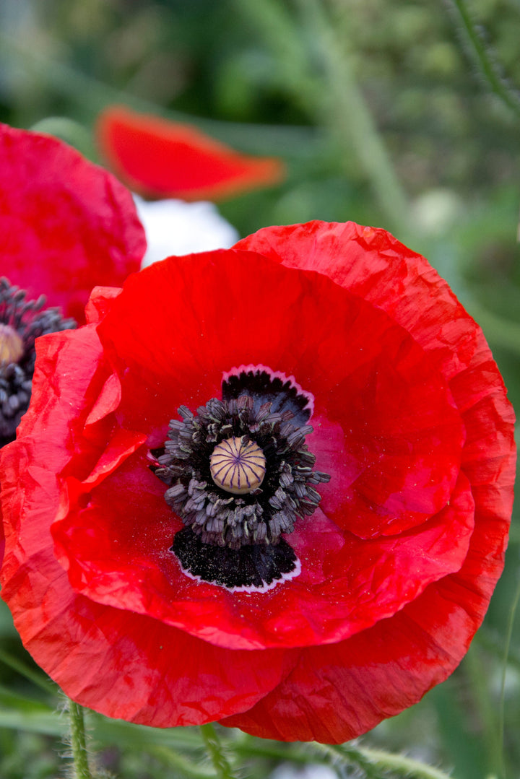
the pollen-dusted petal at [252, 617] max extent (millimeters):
54
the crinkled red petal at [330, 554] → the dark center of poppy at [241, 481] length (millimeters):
18
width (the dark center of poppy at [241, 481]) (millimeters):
25
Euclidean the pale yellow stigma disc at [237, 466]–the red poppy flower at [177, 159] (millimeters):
142
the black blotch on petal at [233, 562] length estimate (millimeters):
19
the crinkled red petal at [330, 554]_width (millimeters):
59
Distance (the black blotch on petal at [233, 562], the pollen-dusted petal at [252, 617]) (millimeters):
16
